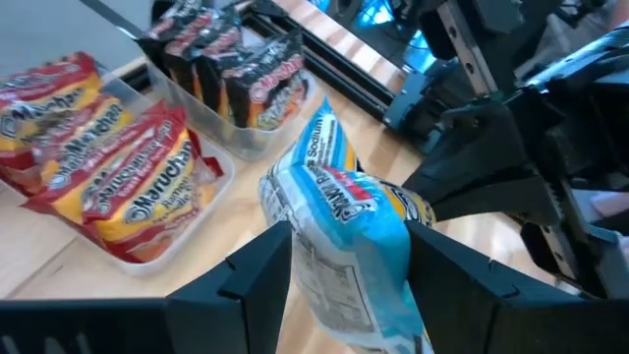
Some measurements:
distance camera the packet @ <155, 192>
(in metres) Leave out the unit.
0.274
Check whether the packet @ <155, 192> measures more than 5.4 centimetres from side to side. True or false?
true
